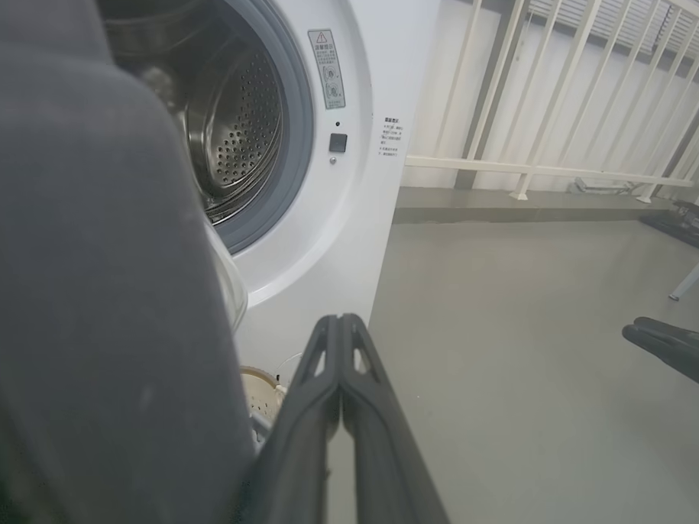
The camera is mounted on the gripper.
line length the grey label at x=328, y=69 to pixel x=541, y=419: 72 centimetres.
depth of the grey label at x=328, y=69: 41 centimetres.
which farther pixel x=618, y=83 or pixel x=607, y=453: Pixel x=618, y=83.
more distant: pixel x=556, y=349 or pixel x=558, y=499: Pixel x=556, y=349.
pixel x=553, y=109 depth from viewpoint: 144 centimetres.
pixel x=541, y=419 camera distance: 73 centimetres.
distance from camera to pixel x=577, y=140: 158 centimetres.
